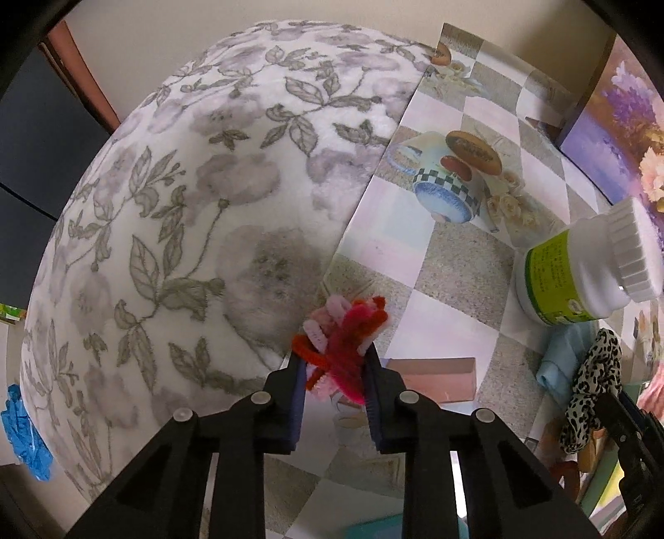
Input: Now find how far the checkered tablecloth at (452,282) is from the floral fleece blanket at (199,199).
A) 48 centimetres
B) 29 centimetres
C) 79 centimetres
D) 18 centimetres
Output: D)
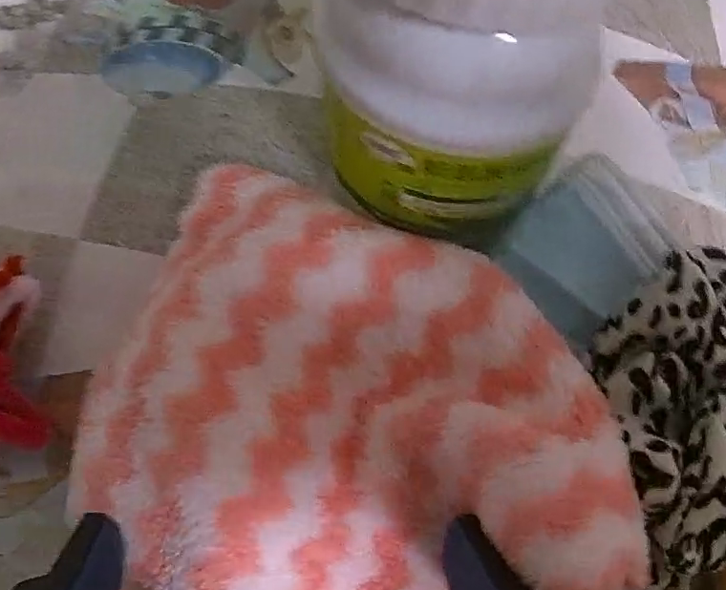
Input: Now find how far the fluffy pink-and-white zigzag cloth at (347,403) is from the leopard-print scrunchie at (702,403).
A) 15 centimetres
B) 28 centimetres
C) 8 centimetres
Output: C)
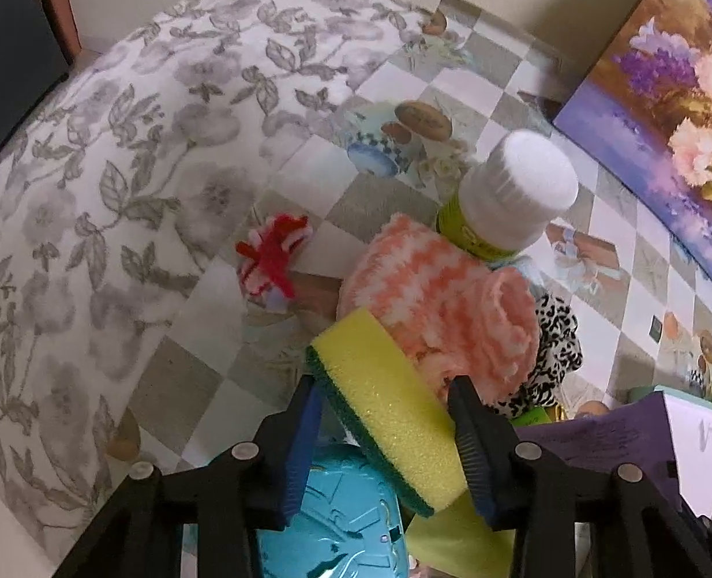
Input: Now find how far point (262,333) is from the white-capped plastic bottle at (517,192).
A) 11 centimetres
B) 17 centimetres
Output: B)
